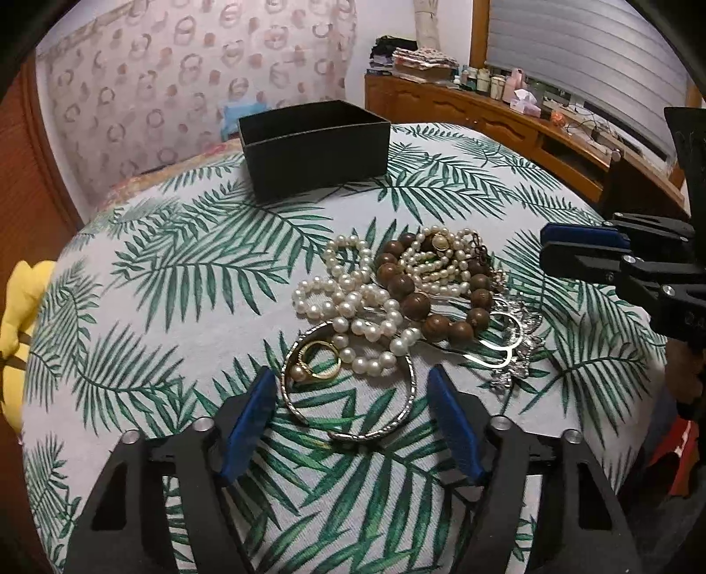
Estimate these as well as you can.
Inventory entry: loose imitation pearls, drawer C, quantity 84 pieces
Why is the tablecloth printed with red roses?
It isn't; the tablecloth is printed with green palm-like leaves.
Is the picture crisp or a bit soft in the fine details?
A bit soft
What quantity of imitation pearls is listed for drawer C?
84 pieces
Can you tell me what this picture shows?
A gripper reaches over a leaf-patterned tablecloth toward a pile of bead and metal jewellery, with an open black box behind it.
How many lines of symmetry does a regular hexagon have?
A regular hexagon has six lines of symmetry.
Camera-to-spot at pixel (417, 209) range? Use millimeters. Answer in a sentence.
The distance between the camera and the spot at pixel (417, 209) comes out to 212 mm.
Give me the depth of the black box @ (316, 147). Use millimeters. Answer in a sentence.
From the lens, the black box @ (316, 147) is about 196 mm away.
